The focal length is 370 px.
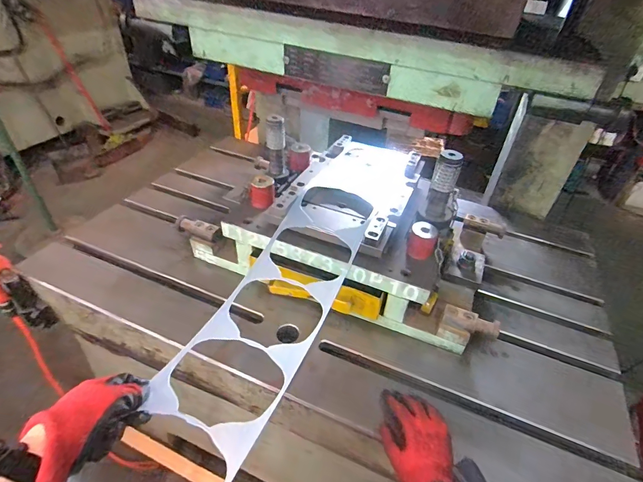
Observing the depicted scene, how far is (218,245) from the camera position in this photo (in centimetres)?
86.0

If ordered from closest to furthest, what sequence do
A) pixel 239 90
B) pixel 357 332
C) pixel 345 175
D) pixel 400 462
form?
pixel 400 462
pixel 357 332
pixel 345 175
pixel 239 90

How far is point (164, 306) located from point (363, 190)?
497 millimetres

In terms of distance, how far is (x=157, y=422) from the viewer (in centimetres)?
129.5

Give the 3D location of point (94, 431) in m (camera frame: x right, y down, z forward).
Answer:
(-0.218, 0.184, 0.365)

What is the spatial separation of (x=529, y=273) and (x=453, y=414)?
0.508 m

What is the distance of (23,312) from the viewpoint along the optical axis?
2.779 feet

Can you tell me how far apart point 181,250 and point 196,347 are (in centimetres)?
31.3

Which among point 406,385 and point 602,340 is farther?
point 602,340

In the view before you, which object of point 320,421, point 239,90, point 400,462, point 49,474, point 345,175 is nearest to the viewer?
point 49,474

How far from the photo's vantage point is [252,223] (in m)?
0.769

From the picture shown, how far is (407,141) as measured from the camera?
2.055 m

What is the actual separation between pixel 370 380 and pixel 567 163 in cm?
78.0

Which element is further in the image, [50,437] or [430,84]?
[430,84]

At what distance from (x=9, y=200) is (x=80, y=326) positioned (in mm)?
2042

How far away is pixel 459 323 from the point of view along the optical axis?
2.225 feet

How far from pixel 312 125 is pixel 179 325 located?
0.938 m

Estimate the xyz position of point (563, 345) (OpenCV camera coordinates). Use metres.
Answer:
(0.502, 0.217, 0.734)

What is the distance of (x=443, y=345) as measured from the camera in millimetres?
707

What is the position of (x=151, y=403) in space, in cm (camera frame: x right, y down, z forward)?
(-20.3, 19.6, 45.1)

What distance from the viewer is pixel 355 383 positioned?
0.638 metres

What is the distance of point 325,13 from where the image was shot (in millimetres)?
520
